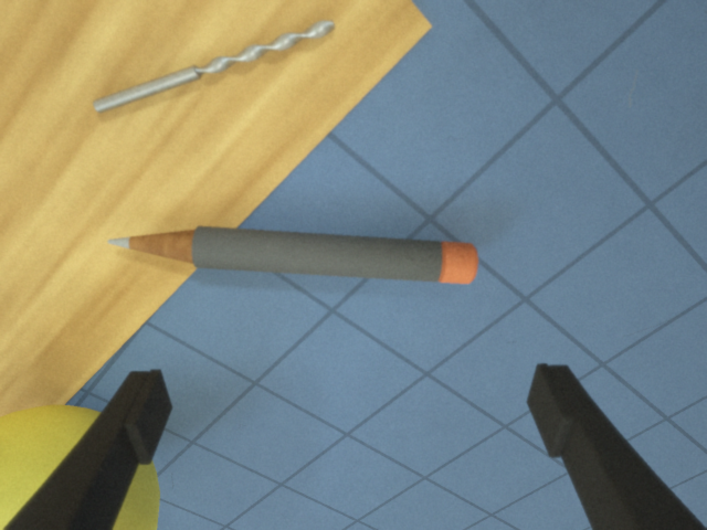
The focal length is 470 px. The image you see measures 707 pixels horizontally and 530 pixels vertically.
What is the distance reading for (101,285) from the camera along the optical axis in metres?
0.135

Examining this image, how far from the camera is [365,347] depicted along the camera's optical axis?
15.0cm

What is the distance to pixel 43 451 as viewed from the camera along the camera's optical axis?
125 mm

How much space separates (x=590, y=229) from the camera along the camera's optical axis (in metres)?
0.127

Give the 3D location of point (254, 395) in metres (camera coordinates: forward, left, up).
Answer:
(0.162, 0.034, -0.045)

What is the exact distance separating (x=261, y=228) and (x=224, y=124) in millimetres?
29

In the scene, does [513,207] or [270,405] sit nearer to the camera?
[513,207]

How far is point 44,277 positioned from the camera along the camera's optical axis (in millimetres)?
134

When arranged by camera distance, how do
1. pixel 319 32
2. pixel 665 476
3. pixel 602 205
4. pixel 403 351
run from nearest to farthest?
pixel 319 32 → pixel 602 205 → pixel 403 351 → pixel 665 476

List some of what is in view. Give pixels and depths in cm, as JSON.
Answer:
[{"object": "pen", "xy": [313, 253], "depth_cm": 11.8}, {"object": "ball", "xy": [45, 447], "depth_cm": 12.6}]

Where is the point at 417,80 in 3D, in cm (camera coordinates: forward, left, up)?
(10.7, -1.4, 4.2)

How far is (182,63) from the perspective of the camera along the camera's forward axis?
0.339 feet

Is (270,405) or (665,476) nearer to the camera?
(270,405)

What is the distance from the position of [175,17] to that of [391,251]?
71 millimetres

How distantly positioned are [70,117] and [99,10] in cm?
2.6

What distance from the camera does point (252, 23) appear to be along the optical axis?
0.099 metres

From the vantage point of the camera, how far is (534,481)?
18.9 centimetres

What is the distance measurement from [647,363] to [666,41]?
0.101m
